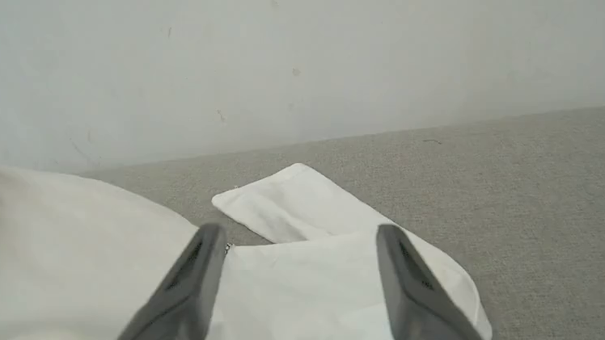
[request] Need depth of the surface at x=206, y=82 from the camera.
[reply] 572 mm
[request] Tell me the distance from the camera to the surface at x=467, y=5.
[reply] 480 mm
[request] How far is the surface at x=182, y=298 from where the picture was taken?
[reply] 83 mm
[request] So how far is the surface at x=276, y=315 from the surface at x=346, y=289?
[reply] 42 mm
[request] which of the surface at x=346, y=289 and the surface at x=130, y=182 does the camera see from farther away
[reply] the surface at x=130, y=182
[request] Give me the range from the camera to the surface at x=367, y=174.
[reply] 377 mm
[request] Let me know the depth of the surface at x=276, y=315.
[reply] 215 mm
